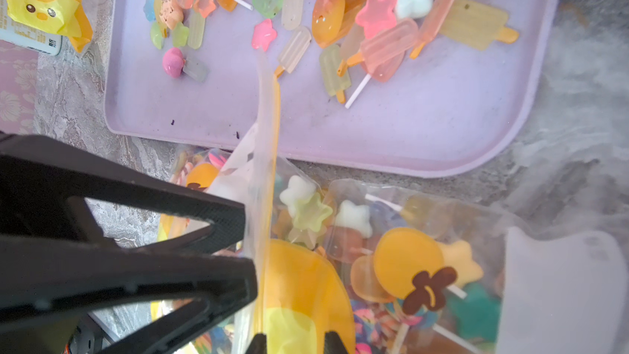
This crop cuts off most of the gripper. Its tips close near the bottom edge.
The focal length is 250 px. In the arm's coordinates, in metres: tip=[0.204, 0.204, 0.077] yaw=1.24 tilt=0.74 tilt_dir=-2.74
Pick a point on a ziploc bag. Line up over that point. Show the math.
Ziploc bag: at (294, 287)
Going straight down, the gripper lands at: (318, 327)
Offset right in the image ≈ -0.012 m
Offset up in the image ≈ 0.015 m
Image right, in the arm's axes = (cos(yaw), sin(yaw)) = (cos(1.24), sin(1.24)) = (0.325, 0.946)
Image up, in the arm's axes = (-sin(yaw), cos(yaw)) = (-0.946, 0.325)
Move = offset right * image right + offset up * image up = -0.012 * (0.325, 0.946) + 0.015 * (-0.946, 0.325) = (-0.018, -0.006) m
Target = tip + move = (0.204, 0.204) + (-0.018, -0.006) = (0.186, 0.198) m
Distance to move = sqrt((-0.018)^2 + (-0.006)^2) = 0.019 m
Lined up before moving (within 0.02 m)? 0.019 < 0.02, so yes
